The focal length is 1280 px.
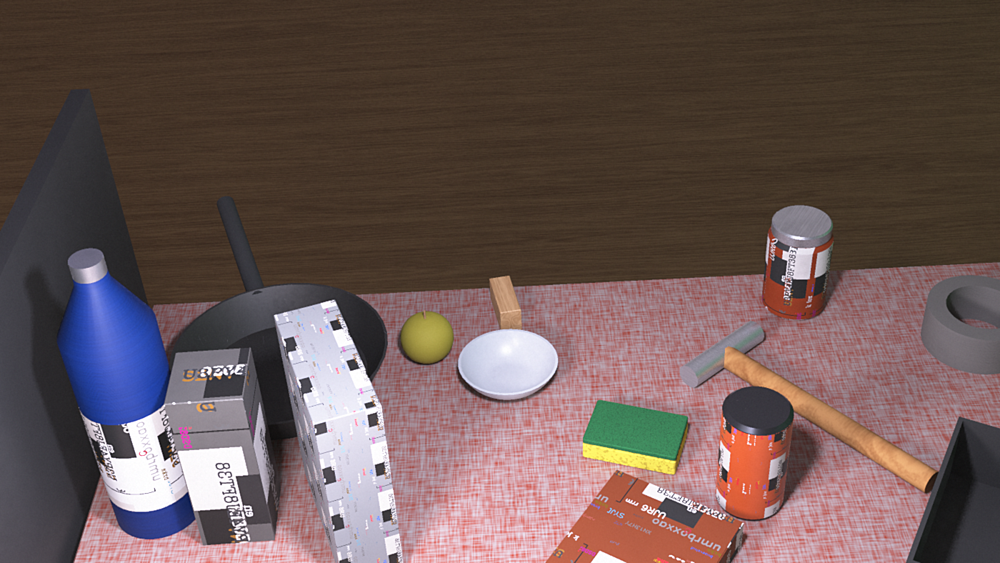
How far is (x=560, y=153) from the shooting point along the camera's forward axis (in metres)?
3.245

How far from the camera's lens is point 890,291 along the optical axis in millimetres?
1510

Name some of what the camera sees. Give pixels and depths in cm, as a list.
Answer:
- box (223, 445): 116.6 cm
- jar (797, 262): 141.9 cm

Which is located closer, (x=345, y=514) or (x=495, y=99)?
(x=345, y=514)

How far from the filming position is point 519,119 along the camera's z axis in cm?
338.7

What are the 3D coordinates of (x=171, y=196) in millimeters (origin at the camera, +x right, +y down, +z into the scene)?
(-814, -210, 3168)

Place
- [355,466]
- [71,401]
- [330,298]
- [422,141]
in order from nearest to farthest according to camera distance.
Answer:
1. [355,466]
2. [71,401]
3. [330,298]
4. [422,141]

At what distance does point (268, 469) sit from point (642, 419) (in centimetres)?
38.2

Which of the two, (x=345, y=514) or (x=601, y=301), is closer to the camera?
(x=345, y=514)

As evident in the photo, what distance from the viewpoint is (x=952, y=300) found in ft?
4.723

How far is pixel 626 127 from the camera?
333.0 cm

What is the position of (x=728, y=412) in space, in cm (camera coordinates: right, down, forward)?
(21.2, 12.2, 118.6)

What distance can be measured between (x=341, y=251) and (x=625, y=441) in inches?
68.62

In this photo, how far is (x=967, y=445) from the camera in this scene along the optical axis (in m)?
1.243

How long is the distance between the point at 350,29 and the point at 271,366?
256.4 centimetres

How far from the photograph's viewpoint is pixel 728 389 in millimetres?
1389

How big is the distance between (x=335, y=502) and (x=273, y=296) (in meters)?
0.429

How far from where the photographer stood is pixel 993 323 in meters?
1.452
